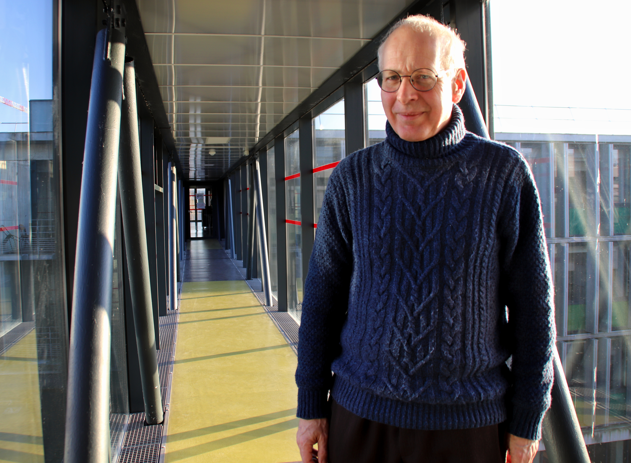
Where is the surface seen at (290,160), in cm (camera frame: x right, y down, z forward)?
(-35, -99, 650)

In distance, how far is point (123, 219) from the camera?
2289mm

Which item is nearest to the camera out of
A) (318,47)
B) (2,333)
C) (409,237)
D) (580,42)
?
(409,237)

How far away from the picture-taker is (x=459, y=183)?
975 millimetres

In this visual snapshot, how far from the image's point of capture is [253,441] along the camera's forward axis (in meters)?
2.79

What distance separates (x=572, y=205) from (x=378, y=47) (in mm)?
1364

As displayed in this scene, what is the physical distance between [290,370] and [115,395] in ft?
5.25

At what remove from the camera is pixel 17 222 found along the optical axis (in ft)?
4.68

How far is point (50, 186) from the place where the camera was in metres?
1.75

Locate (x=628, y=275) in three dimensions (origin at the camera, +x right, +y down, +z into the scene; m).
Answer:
(0.96, 0.13, 1.43)

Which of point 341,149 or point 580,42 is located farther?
point 341,149

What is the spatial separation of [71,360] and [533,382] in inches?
41.2

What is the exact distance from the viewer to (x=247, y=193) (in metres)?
10.4

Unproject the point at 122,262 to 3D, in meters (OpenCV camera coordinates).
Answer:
(-1.23, 0.20, 2.97)

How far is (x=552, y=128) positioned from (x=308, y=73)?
2115mm

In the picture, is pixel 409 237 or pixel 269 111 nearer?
pixel 409 237

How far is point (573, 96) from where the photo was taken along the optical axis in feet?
5.28

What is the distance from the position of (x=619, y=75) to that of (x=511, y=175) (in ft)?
2.49

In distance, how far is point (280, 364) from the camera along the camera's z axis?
4156 mm

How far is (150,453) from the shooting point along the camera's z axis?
2.60m

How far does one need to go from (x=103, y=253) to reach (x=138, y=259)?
1.17 metres

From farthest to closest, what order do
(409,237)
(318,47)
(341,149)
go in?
(341,149) > (318,47) > (409,237)

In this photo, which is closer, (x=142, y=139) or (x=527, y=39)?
(x=527, y=39)
